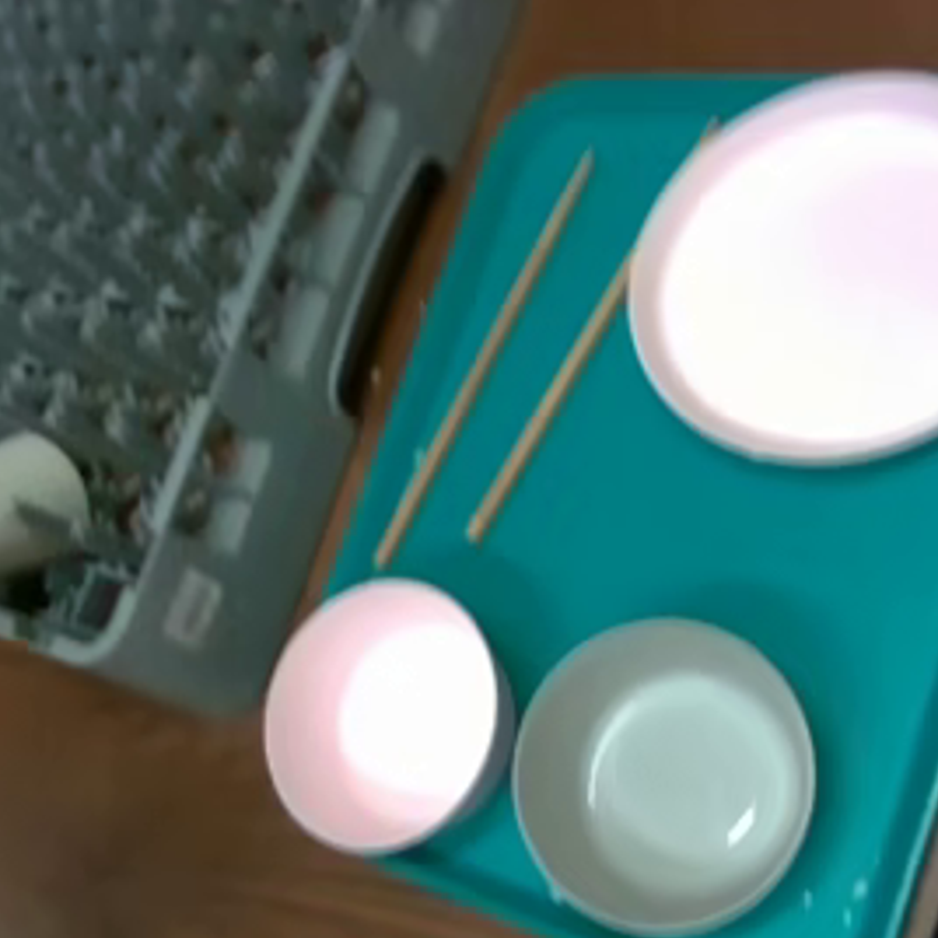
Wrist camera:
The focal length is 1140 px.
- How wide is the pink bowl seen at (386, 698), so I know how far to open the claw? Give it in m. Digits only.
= 0.115
